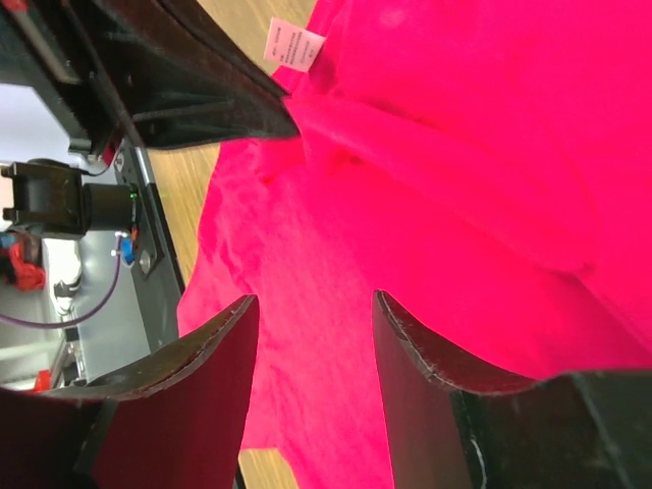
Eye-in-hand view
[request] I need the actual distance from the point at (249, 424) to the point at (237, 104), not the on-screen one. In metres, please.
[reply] 0.280 metres.
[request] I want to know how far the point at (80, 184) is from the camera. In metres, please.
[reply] 0.480 metres.
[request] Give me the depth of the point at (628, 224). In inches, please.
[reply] 5.7 inches.
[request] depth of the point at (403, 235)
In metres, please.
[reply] 0.221 metres.
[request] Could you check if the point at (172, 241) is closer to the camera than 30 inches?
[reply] Yep.
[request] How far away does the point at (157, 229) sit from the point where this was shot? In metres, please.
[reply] 0.499 metres.
